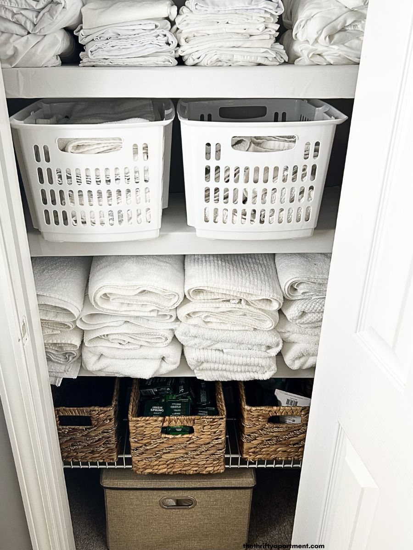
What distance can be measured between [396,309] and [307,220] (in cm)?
38

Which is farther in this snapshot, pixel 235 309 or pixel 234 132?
pixel 235 309

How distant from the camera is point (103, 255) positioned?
3.50ft

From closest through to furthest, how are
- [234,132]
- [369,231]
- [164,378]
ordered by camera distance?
[369,231] < [234,132] < [164,378]

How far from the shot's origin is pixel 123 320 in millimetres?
1109

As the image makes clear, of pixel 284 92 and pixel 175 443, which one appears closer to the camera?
pixel 284 92

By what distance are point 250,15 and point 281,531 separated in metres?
1.36

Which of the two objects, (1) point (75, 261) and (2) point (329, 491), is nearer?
(2) point (329, 491)

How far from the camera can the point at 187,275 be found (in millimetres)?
1097

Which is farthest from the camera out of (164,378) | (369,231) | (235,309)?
(164,378)

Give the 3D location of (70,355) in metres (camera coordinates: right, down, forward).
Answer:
(-0.32, 0.19, 1.14)

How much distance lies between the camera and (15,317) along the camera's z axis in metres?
0.83

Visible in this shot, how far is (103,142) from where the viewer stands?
91cm

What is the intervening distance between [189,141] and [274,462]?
890 mm

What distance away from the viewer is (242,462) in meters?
1.34

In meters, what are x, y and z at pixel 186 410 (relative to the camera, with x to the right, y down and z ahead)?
(-0.05, 0.35, 1.24)

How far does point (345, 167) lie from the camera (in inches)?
31.4

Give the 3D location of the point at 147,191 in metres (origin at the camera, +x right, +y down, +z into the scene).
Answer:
(-0.12, -0.17, 0.95)

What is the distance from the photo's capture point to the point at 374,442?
72 cm

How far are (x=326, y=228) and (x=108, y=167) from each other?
1.60 ft

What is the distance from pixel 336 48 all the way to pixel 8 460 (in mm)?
998

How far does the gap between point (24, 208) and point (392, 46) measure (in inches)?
33.9

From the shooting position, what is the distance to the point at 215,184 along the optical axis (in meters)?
0.93
